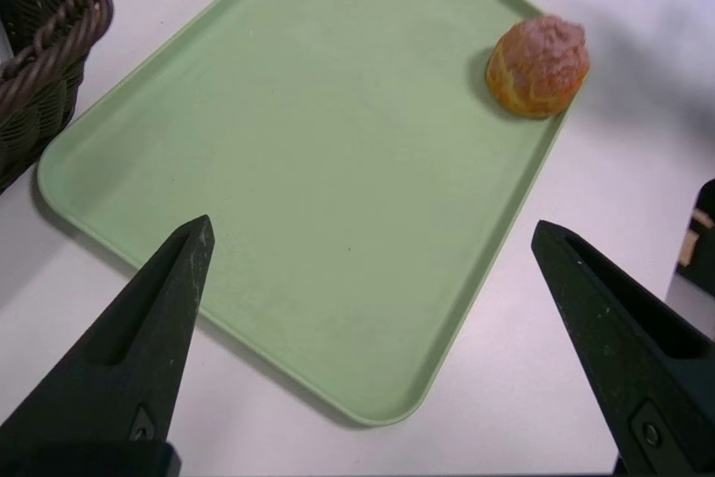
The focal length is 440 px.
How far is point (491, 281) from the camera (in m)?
0.307
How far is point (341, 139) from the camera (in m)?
0.313
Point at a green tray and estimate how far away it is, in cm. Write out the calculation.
Pixel: (308, 125)
Edge pixels: (180, 31), (497, 251)
Size in pixels = sqrt((497 - 180)^2 + (251 - 31)^2) = 386 px
Real size ≈ 27.1 cm
Depth = focal length * real size / size in pixels = 440 * 27.1 / 386 = 30.9 cm
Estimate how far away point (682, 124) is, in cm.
40.2
